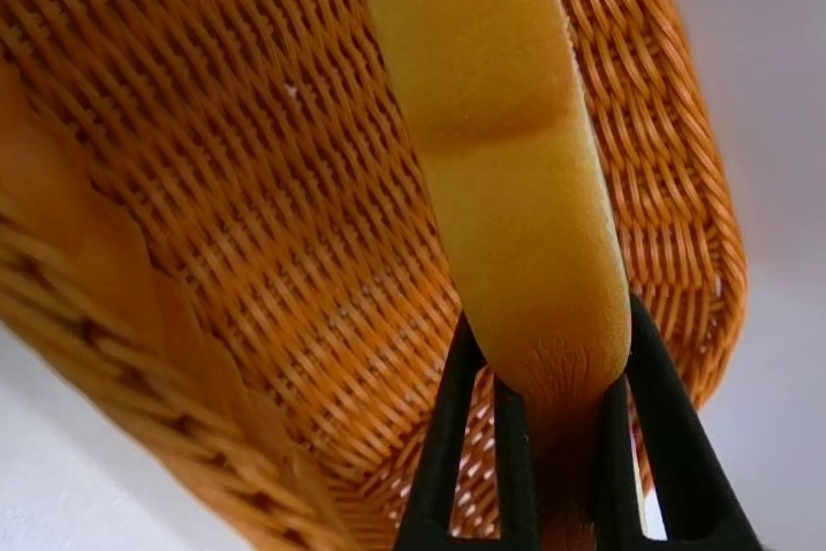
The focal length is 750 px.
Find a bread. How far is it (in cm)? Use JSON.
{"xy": [482, 76], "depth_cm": 8.5}
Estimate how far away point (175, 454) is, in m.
0.14
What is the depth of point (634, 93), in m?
0.25
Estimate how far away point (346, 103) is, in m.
0.24
